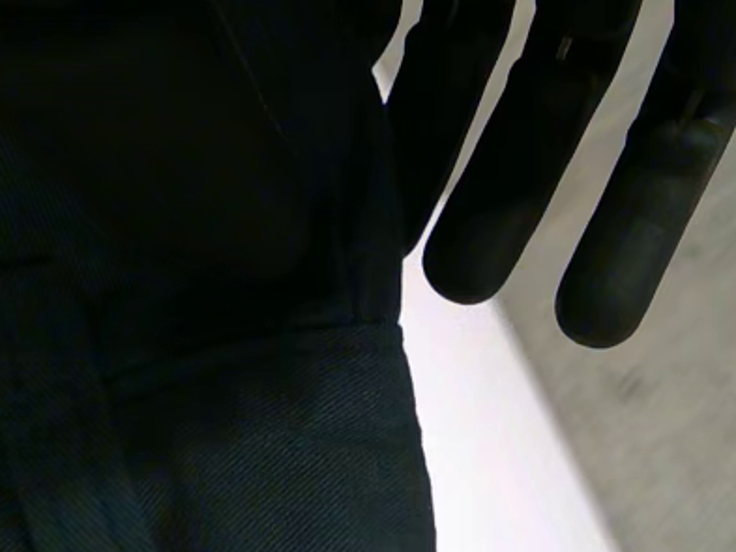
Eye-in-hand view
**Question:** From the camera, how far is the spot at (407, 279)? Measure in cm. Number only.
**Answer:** 53.3

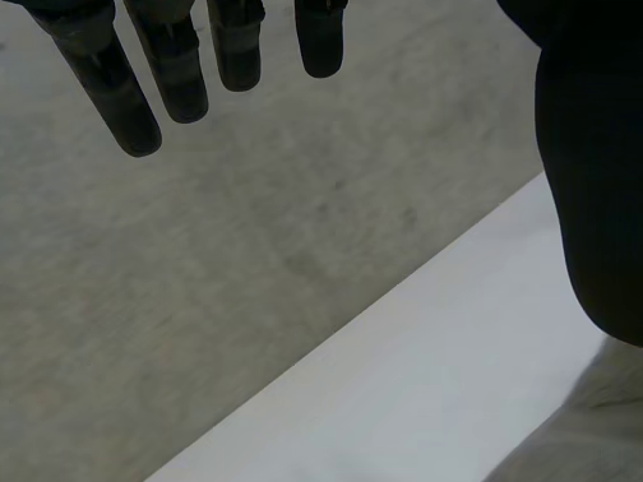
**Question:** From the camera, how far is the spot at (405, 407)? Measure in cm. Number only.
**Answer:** 40.5

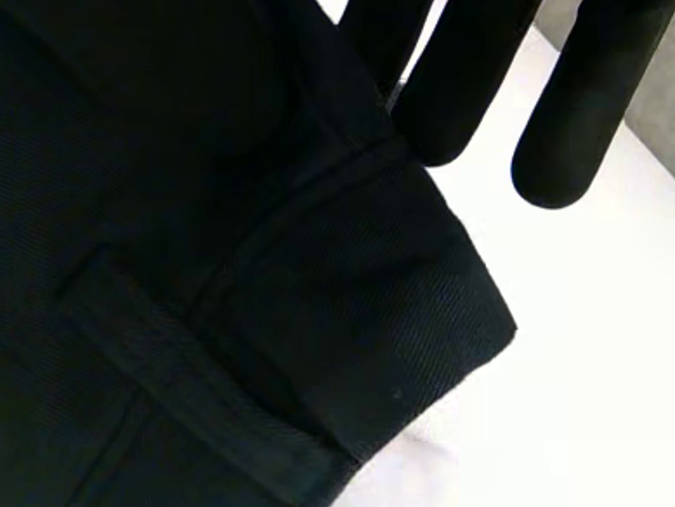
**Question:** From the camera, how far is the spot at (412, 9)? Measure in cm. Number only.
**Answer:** 14.1

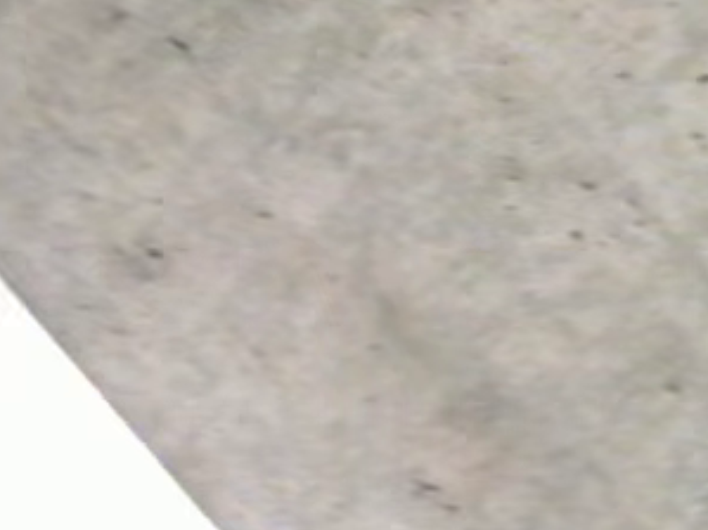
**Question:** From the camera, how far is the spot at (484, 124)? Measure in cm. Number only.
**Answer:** 50.8

